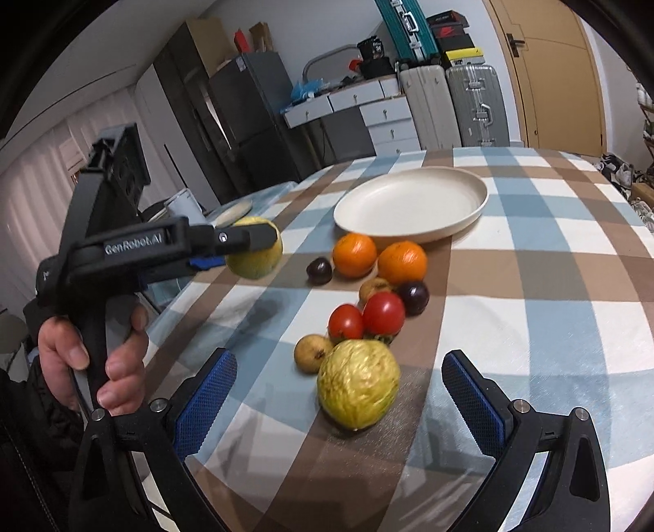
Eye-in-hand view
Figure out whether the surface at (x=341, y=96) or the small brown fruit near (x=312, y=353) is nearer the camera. Going with the small brown fruit near (x=312, y=353).
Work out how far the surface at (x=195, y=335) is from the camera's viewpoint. It's about 26.5 centimeters away.
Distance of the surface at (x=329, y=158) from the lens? 223.7 centimeters, roughly.
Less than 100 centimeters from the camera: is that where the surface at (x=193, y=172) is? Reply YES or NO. NO
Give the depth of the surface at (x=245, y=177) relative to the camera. I'd estimate 236.0 centimeters.
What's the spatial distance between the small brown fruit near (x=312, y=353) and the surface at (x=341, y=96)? Looks like 187.9 centimeters.
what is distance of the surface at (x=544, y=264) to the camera That's 16.6 centimeters.
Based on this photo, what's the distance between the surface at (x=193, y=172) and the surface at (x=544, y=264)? It comes to 338.2 centimeters.
